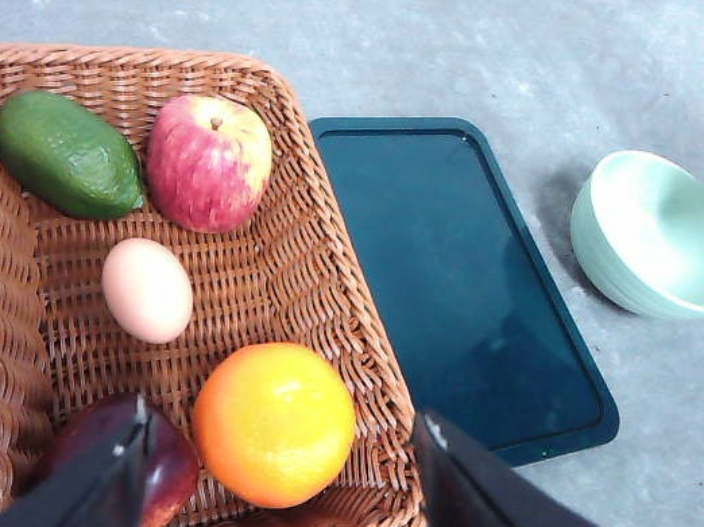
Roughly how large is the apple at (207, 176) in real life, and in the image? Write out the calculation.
Actual span ≈ 7.6 cm
Endpoints: (204, 231), (213, 97)
Span in pixels = sqrt((213 - 204)^2 + (231 - 97)^2) = 134 px
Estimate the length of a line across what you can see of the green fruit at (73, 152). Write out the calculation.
Actual span ≈ 5.5 cm
Endpoints: (43, 199), (97, 117)
Span in pixels = sqrt((97 - 43)^2 + (199 - 117)^2) = 98 px
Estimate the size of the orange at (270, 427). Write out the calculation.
Actual span ≈ 7.4 cm
Endpoints: (218, 480), (332, 366)
Span in pixels = sqrt((332 - 218)^2 + (480 - 366)^2) = 161 px
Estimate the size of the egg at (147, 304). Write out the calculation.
Actual span ≈ 5.5 cm
Endpoints: (147, 239), (147, 341)
Span in pixels = 341 - 239 = 102 px
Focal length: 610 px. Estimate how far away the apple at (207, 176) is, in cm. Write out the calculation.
Distance from the camera = focal length * actual span / span in pixels = 610 * 7.6 / 134 = 34.6 cm
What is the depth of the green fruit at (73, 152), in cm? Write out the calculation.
Distance from the camera = focal length * actual span / span in pixels = 610 * 5.5 / 98 = 34.2 cm
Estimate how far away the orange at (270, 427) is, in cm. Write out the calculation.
Distance from the camera = focal length * actual span / span in pixels = 610 * 7.4 / 161 = 28.0 cm
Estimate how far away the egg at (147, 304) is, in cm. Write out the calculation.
Distance from the camera = focal length * actual span / span in pixels = 610 * 5.5 / 102 = 32.9 cm
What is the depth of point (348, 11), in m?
0.549
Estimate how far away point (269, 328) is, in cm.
36.3
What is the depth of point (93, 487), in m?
0.094
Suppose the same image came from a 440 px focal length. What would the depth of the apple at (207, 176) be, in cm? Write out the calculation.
Distance from the camera = focal length * actual span / span in pixels = 440 * 7.6 / 134 = 25.0 cm
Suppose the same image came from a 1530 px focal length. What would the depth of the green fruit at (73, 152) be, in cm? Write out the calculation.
Distance from the camera = focal length * actual span / span in pixels = 1530 * 5.5 / 98 = 85.9 cm
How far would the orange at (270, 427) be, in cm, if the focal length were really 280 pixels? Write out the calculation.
Distance from the camera = focal length * actual span / span in pixels = 280 * 7.4 / 161 = 12.9 cm
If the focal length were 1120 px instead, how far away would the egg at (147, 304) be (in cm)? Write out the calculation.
Distance from the camera = focal length * actual span / span in pixels = 1120 * 5.5 / 102 = 60.4 cm
